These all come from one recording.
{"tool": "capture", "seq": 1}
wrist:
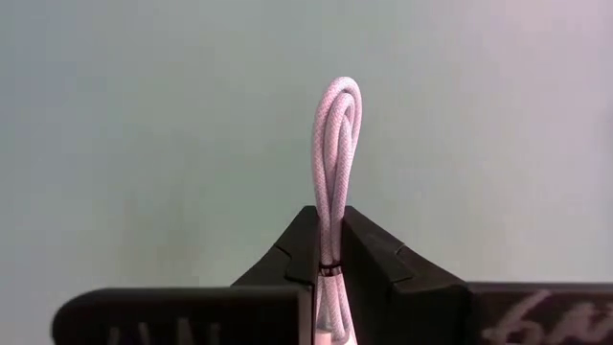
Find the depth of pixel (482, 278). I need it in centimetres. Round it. 17 cm
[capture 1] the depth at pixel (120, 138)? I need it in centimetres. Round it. 15 cm
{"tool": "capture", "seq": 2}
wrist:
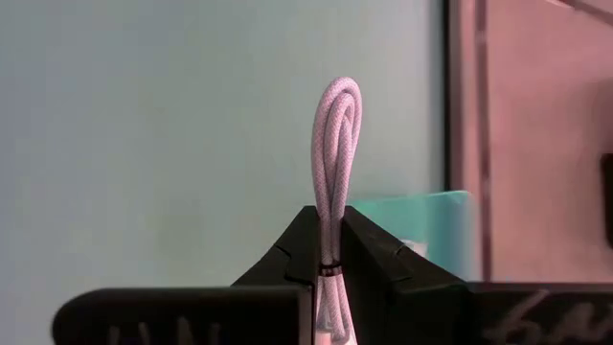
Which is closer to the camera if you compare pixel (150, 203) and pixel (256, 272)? Pixel (256, 272)
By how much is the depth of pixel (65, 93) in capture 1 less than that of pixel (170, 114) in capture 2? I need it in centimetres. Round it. 12 cm
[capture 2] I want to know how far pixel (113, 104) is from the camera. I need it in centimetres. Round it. 25 cm
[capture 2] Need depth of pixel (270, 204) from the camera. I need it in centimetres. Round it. 29 cm
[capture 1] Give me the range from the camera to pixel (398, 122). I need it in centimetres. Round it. 17 cm
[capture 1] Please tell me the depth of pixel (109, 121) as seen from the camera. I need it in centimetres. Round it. 15 cm
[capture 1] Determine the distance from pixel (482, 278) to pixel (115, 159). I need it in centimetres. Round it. 20 cm
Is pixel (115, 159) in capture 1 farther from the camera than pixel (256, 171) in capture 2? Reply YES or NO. NO
